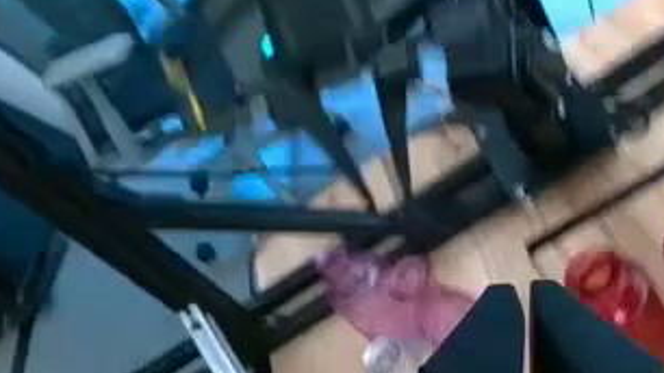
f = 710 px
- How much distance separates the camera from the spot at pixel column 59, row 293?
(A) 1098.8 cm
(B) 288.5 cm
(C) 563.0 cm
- B
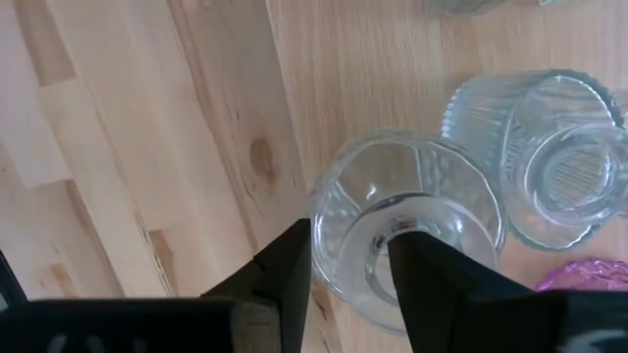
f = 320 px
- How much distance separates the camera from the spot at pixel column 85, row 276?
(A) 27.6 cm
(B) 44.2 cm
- A
